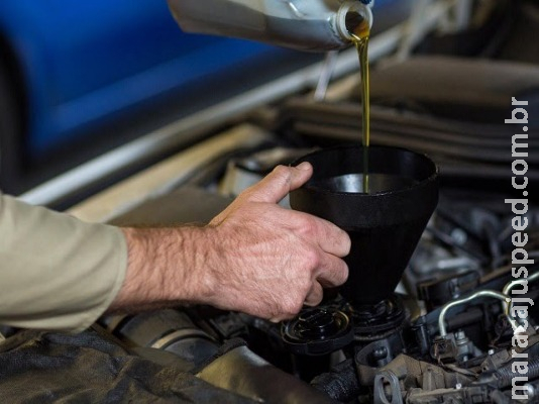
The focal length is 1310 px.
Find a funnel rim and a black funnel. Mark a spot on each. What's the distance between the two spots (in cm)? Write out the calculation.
Funnel rim: pixel (375, 194), depth ≈ 107.1 cm
Black funnel: pixel (372, 211), depth ≈ 107.9 cm
Offset across the image ≈ 1.4 cm
Depth offset = 107.9 - 107.1 = 0.8 cm
Distance = √(offset across the image² + depth offset²) = √(1.4² + 0.8²) = 1.6 cm
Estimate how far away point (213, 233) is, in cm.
112.3
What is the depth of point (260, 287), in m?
1.119
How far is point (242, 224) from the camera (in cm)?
112.6
